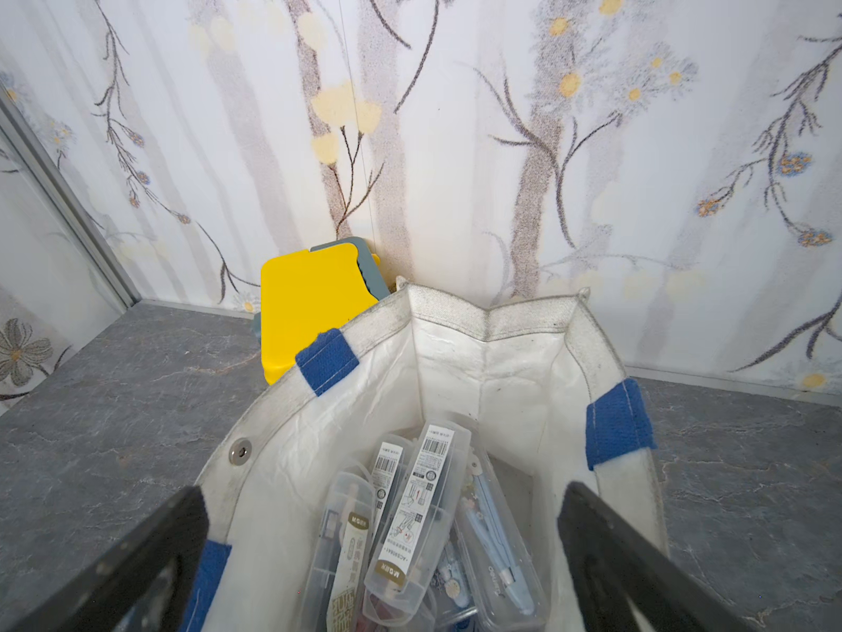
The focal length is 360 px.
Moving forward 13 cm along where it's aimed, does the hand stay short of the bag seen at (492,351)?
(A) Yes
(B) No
(A)
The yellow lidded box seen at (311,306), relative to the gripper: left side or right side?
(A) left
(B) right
(A)
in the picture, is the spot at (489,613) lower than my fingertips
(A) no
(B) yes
(B)
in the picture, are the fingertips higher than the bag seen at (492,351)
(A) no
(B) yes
(A)
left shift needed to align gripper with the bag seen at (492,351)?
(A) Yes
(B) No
(B)
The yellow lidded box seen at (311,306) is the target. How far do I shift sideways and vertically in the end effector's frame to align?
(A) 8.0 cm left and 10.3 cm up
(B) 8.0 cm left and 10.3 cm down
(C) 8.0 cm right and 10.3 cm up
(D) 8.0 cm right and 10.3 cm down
(B)
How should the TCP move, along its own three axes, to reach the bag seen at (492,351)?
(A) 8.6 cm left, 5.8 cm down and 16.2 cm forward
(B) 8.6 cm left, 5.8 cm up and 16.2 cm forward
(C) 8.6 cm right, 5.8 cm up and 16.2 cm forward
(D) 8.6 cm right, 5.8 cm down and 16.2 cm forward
(D)
